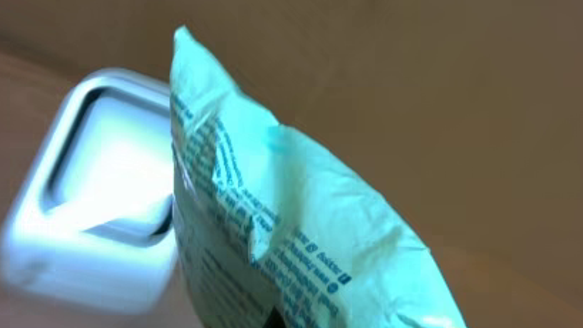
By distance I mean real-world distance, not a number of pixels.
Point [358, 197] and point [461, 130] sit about 29 centimetres from each other.
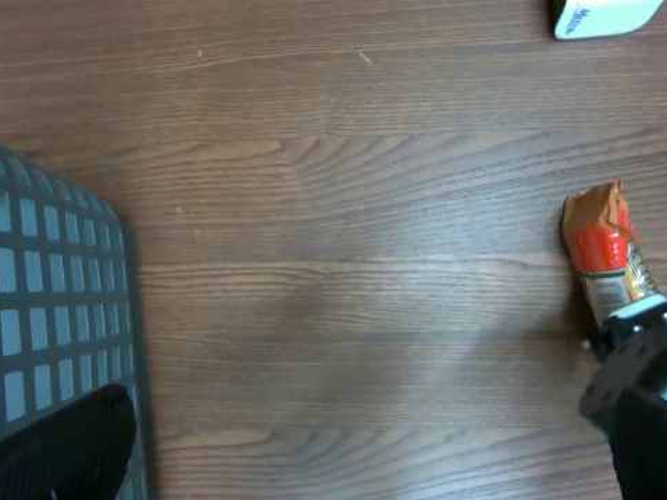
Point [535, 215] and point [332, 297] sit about 21 centimetres from each other.
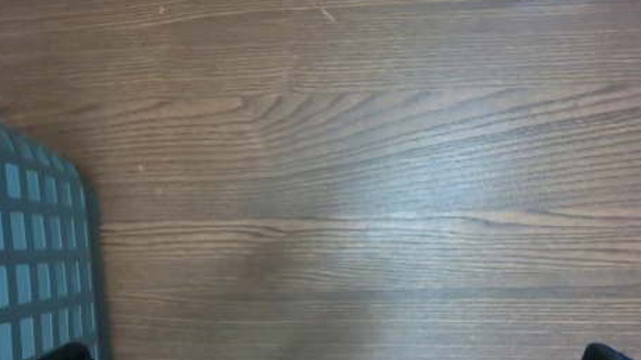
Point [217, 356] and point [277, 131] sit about 23 centimetres from each other.
